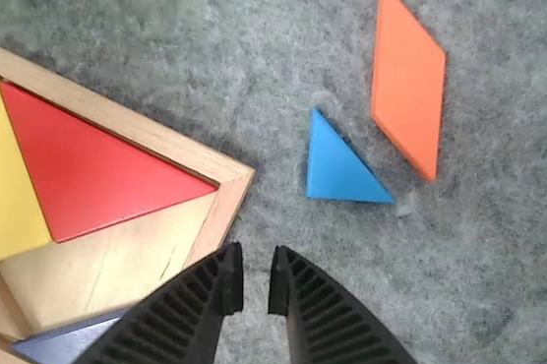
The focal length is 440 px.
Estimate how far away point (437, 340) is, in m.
0.179
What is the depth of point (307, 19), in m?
0.175
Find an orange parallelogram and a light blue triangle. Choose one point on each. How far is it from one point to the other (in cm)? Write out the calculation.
Orange parallelogram: pixel (408, 81), depth ≈ 16.5 cm
Light blue triangle: pixel (339, 170), depth ≈ 16.9 cm
Difference across the image ≈ 4.1 cm
Depth difference = 16.9 − 16.5 = 0.4 cm
Straight-line distance = √(difference across the image² + depth difference²) = √(4.1² + 0.4²) = 4.1 cm
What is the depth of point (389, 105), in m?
0.166
